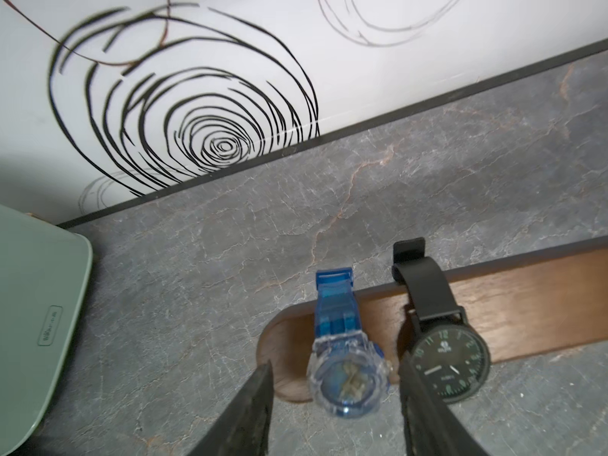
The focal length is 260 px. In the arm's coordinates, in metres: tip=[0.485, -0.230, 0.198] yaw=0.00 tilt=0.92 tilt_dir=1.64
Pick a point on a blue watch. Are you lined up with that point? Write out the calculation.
Blue watch: pixel (346, 379)
Spot straight below the gripper: (339, 372)
Offset right in the image ≈ 0.003 m
Offset up in the image ≈ -0.003 m
Image right, in the arm's axes = (cos(yaw), sin(yaw)) = (cos(0.00), sin(0.00)) = (1.000, 0.000)
Image up, in the arm's axes = (-sin(yaw), cos(yaw)) = (0.000, 1.000)
Move = offset right * image right + offset up * image up = 0.003 * (1.000, 0.000) + (-0.003) * (0.000, 1.000) = (0.003, -0.003) m
Goal = tip + move = (0.485, -0.230) + (0.003, -0.003) = (0.488, -0.233) m
Distance to move = sqrt(0.003^2 + (-0.003)^2) = 0.004 m
Lined up (within 0.02 m)? 0.004 < 0.02, so yes
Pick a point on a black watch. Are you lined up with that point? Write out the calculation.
Black watch: pixel (450, 368)
Spot straight below the gripper: (339, 372)
Offset right in the image ≈ 0.053 m
Offset up in the image ≈ 0.001 m
Image right, in the arm's axes = (cos(yaw), sin(yaw)) = (cos(0.00), sin(0.00)) = (1.000, 0.000)
Image up, in the arm's axes = (-sin(yaw), cos(yaw)) = (0.000, 1.000)
Move = offset right * image right + offset up * image up = 0.053 * (1.000, 0.000) + 0.001 * (0.000, 1.000) = (0.053, 0.001) m
Goal = tip + move = (0.485, -0.230) + (0.053, 0.001) = (0.538, -0.229) m
Distance to move = sqrt(0.053^2 + 0.001^2) = 0.053 m
Lined up (within 0.02 m)? 0.053 >= 0.02, so no
